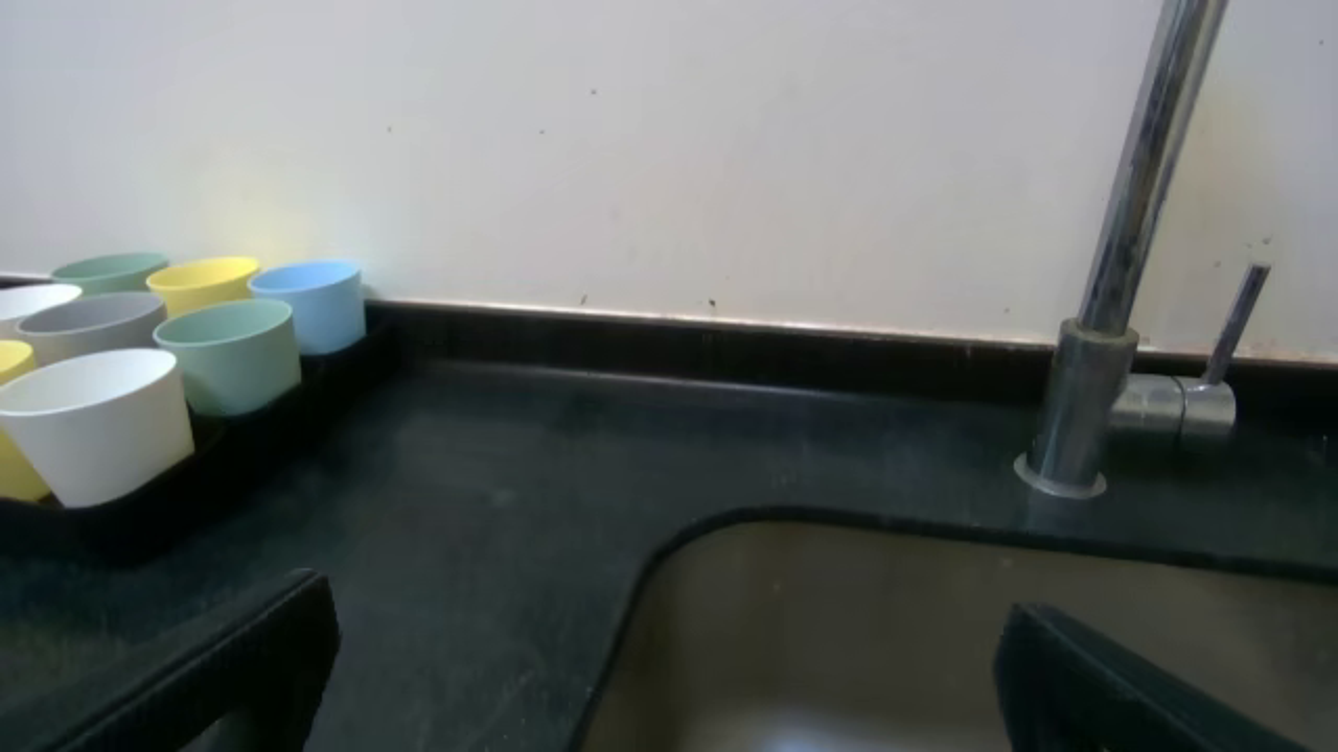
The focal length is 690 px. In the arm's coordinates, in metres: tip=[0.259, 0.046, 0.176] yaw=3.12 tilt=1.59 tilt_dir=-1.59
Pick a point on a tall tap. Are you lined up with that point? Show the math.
Tall tap: pixel (1106, 293)
Where the gripper would land if it went straight down: below the picture
Offset right in the picture ~ 0.221 m
Offset up in the picture ~ 0.265 m
Picture right, in the arm's axes = (cos(yaw), sin(yaw)) = (cos(3.12), sin(3.12)) = (-1.000, 0.022)
Picture up, in the arm's axes = (-sin(yaw), cos(yaw)) = (-0.022, -1.000)
Move = offset right * picture right + offset up * picture up = 0.221 * (-1.000, 0.022) + 0.265 * (-0.022, -1.000) = (-0.227, -0.260) m
Goal = tip + move = (0.259, 0.046) + (-0.227, -0.260) = (0.032, -0.214) m
Length of the move = sqrt((-0.227)**2 + (-0.260)**2) = 0.345 m
Lined up (within 0.02 m)? 0.345 >= 0.02, so no
